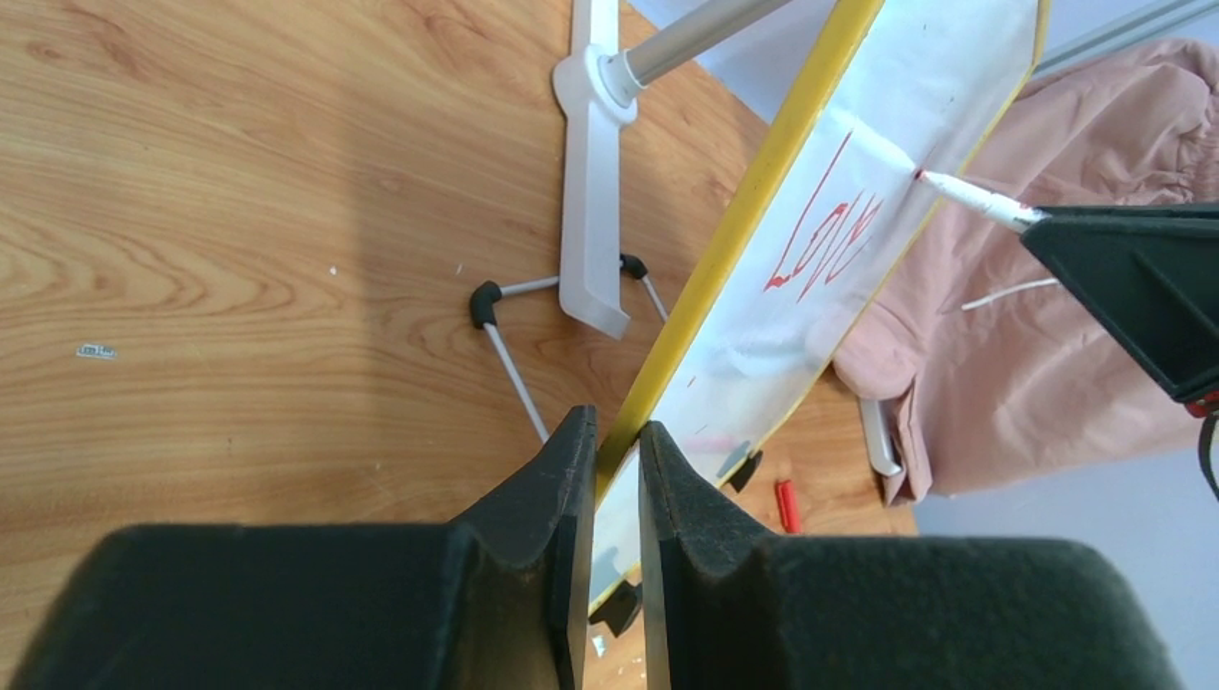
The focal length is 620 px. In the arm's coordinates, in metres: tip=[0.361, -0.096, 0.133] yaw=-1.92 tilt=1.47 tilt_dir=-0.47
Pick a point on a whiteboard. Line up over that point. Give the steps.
Whiteboard: at (912, 78)
Spot straight below the gripper: (617, 428)
Error right in the picture ≈ 0.006 m
Error up in the picture ≈ 0.064 m
Picture right, in the arm's axes = (cos(yaw), sin(yaw)) = (cos(-1.92), sin(-1.92)) = (-0.342, -0.940)
Picture up, in the arm's axes = (-sin(yaw), cos(yaw)) = (0.940, -0.342)
Move = error right × picture right + error up × picture up = 0.006 × (-0.342, -0.940) + 0.064 × (0.940, -0.342) = (0.058, -0.028) m
Target = tip + move = (0.361, -0.096) + (0.058, -0.028) = (0.419, -0.124) m
Distance to move = √(0.058² + (-0.028)²) = 0.064 m
Lined up before moving (within 0.02 m)? 0.064 ≥ 0.02, so no
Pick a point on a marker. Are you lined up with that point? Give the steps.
Marker: at (1014, 214)
Spot straight below the gripper: (617, 428)
Error right in the picture ≈ 0.130 m
Error up in the picture ≈ 0.110 m
Picture right, in the arm's axes = (cos(yaw), sin(yaw)) = (cos(-1.92), sin(-1.92)) = (-0.342, -0.940)
Picture up, in the arm's axes = (-sin(yaw), cos(yaw)) = (0.940, -0.342)
Move = error right × picture right + error up × picture up = 0.130 × (-0.342, -0.940) + 0.110 × (0.940, -0.342) = (0.059, -0.160) m
Target = tip + move = (0.361, -0.096) + (0.059, -0.160) = (0.420, -0.256) m
Distance to move = √(0.059² + (-0.160)²) = 0.171 m
Lined up (within 0.02 m)? 0.171 ≥ 0.02, so no
